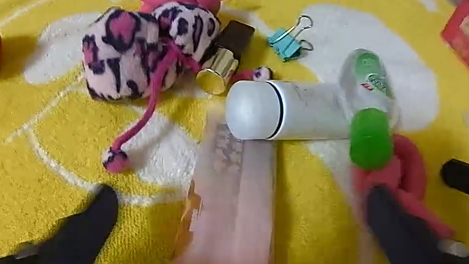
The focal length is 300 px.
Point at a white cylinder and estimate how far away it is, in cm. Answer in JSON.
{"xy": [274, 110], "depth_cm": 13.7}
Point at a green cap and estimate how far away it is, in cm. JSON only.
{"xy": [370, 128], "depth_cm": 13.3}
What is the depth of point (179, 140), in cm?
15.6
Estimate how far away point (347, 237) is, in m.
0.13
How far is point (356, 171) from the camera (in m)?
0.16
